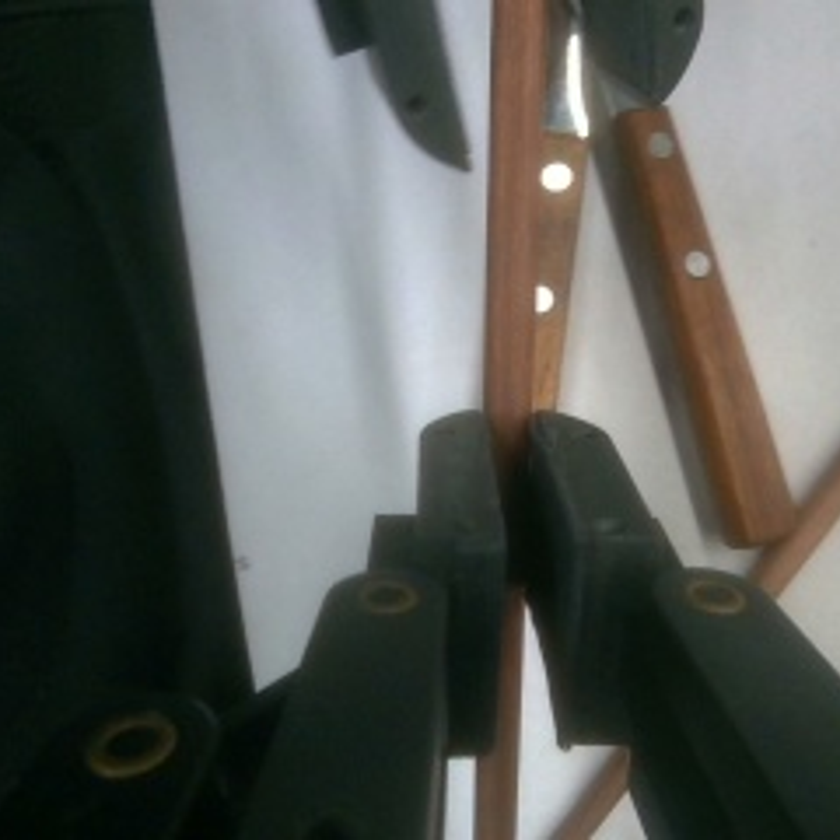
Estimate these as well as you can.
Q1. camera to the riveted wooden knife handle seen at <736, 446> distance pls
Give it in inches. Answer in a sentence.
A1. Measured from the camera, the riveted wooden knife handle seen at <736, 446> is 6.4 inches away.

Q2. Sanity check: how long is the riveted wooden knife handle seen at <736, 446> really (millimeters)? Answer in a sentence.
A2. At full length, the riveted wooden knife handle seen at <736, 446> measures close to 96 millimeters.

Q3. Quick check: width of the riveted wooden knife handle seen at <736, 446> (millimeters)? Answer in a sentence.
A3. The riveted wooden knife handle seen at <736, 446> is approximately 14 millimeters in width.

